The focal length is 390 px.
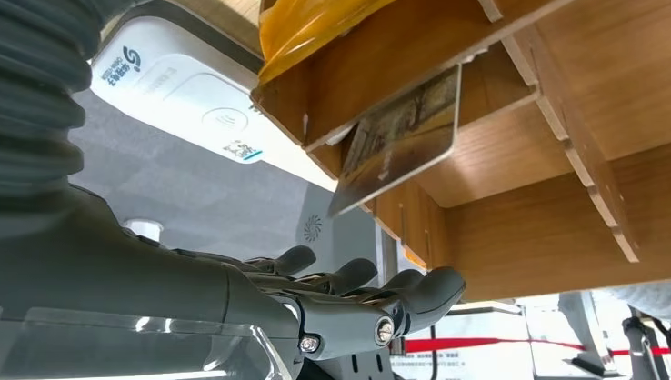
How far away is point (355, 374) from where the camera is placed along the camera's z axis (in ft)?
3.539

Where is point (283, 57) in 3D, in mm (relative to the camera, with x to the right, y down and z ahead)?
(-21, -52, 154)

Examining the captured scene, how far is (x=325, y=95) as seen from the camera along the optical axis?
0.173 metres

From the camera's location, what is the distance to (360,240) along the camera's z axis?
1.371 m

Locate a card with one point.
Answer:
(403, 141)

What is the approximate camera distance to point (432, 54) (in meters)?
0.128

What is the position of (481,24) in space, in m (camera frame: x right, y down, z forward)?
(0.043, -0.049, 0.115)

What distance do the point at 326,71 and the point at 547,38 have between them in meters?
0.091

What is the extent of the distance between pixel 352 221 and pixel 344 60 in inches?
47.28

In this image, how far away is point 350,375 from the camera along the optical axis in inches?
42.04

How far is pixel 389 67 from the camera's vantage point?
14.4 centimetres

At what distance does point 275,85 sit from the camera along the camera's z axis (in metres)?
0.170

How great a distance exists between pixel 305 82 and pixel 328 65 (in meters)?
0.014

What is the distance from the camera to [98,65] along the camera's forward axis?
0.685ft
